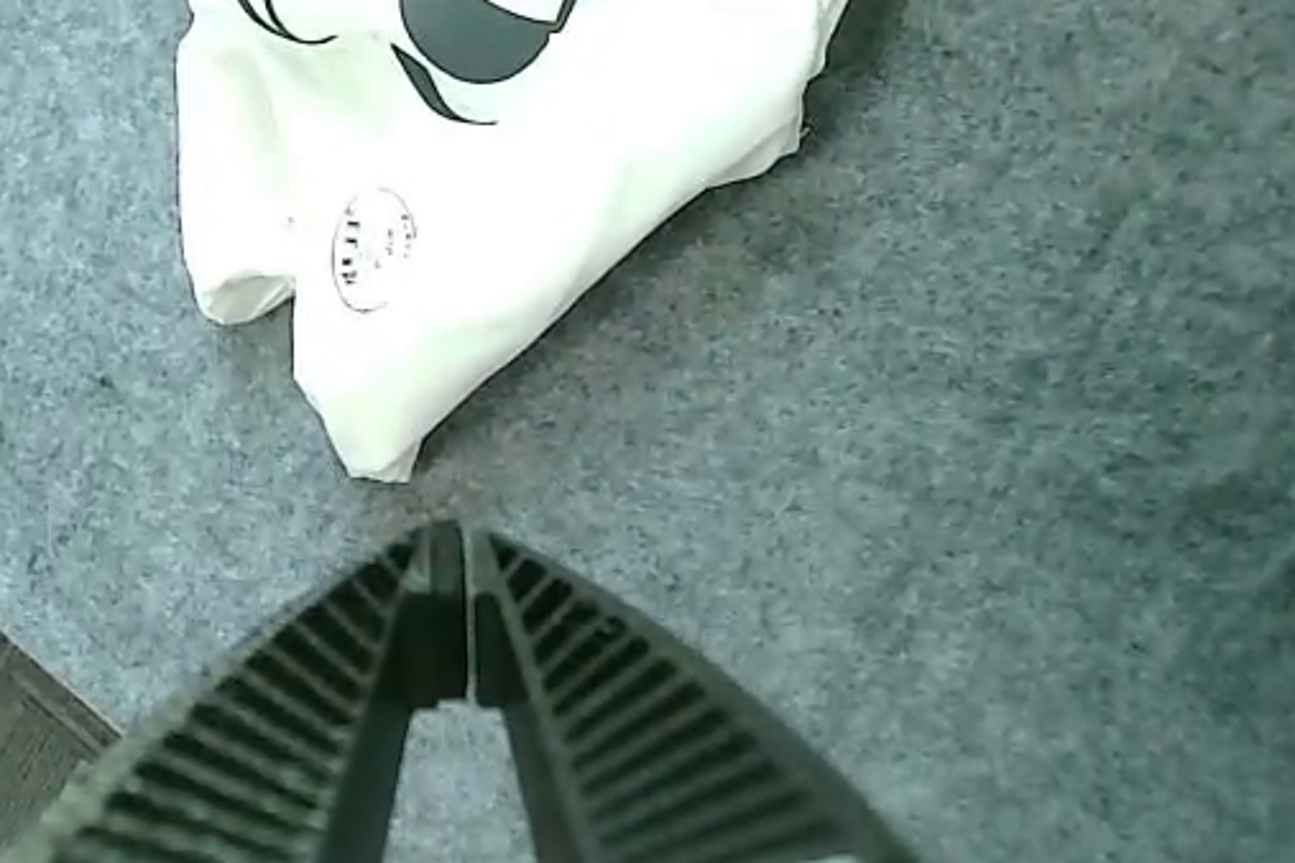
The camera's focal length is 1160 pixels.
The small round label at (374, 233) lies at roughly 237 mm from the camera.
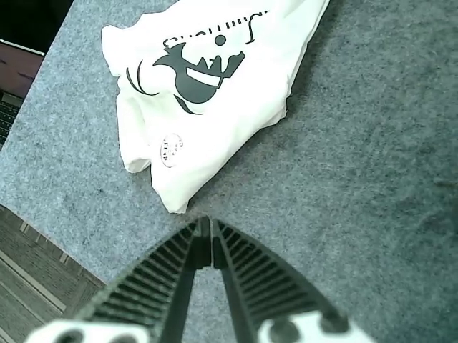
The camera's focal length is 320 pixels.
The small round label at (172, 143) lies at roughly 244 mm from the camera.
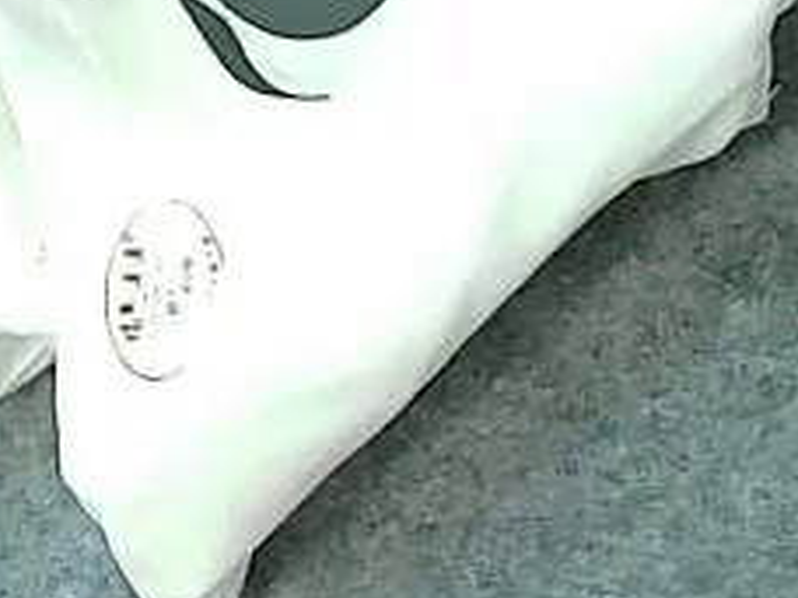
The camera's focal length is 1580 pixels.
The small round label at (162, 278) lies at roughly 225 mm from the camera.
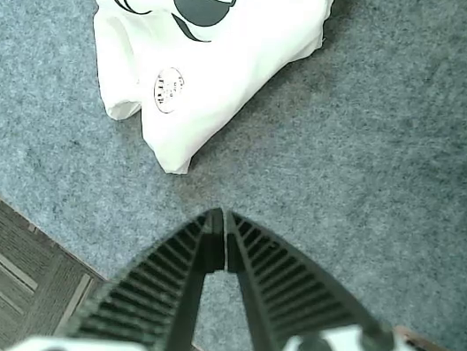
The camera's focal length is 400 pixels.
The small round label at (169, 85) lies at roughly 225 mm from the camera.
